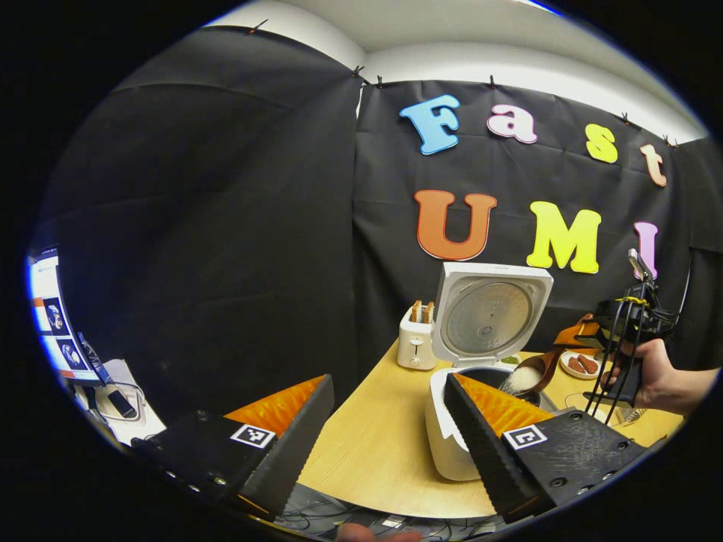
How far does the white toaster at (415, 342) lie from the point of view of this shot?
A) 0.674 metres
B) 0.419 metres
A) 0.674 metres
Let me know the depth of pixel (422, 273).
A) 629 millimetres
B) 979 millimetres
B) 979 millimetres
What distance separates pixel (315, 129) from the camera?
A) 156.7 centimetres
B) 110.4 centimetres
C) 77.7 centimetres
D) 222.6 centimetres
C) 77.7 centimetres
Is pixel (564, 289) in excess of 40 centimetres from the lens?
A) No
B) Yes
B) Yes
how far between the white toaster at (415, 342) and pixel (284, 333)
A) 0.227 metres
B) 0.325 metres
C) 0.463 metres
C) 0.463 metres
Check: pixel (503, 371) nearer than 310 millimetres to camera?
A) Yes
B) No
B) No
